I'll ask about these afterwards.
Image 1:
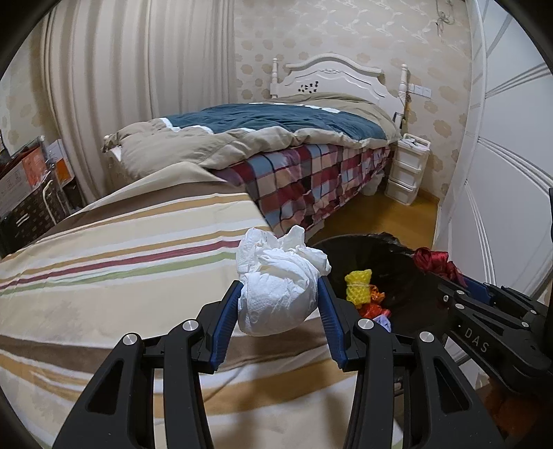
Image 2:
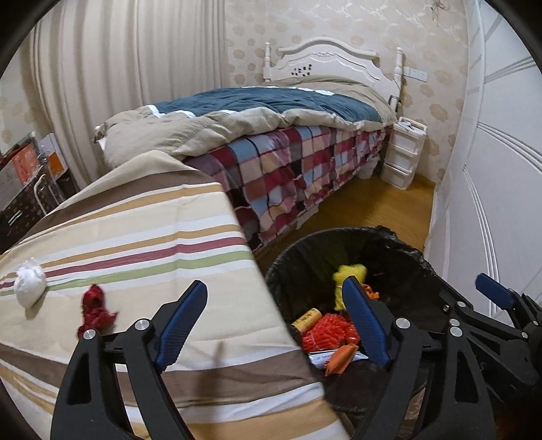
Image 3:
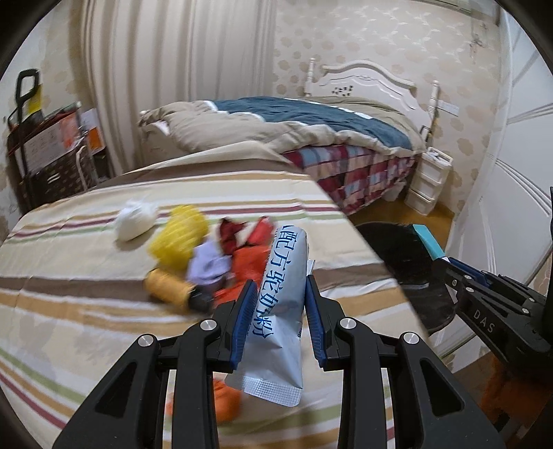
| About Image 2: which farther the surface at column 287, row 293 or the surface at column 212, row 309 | The surface at column 287, row 293. |
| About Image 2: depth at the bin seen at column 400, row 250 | 0.285 metres. |
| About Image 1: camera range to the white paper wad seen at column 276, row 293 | 0.098 metres. |
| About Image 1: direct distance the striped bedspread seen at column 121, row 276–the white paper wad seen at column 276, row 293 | 0.210 metres. |
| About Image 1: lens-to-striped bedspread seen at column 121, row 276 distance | 0.196 metres. |
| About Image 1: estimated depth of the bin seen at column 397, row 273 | 0.356 metres. |
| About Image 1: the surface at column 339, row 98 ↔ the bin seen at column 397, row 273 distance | 1.804 metres. |
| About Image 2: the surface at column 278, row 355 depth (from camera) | 0.120 metres. |
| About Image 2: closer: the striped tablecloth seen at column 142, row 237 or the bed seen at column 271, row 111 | The striped tablecloth. |
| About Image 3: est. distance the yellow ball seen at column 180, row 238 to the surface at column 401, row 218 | 1.697 metres. |
